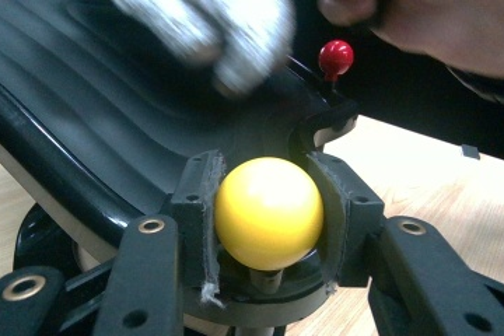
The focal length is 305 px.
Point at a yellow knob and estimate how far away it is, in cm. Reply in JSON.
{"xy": [269, 211], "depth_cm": 8.3}
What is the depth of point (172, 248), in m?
0.066
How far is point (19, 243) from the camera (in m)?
0.226
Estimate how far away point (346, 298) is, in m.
0.223
